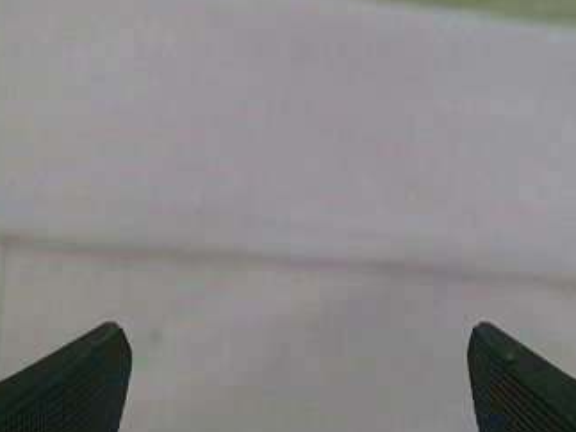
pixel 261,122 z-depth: 280 mm.
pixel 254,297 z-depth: 273 mm.
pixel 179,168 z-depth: 277 mm.
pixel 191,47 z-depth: 283 mm.
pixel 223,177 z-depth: 276 mm.
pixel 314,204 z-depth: 276 mm.
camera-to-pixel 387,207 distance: 276 mm.
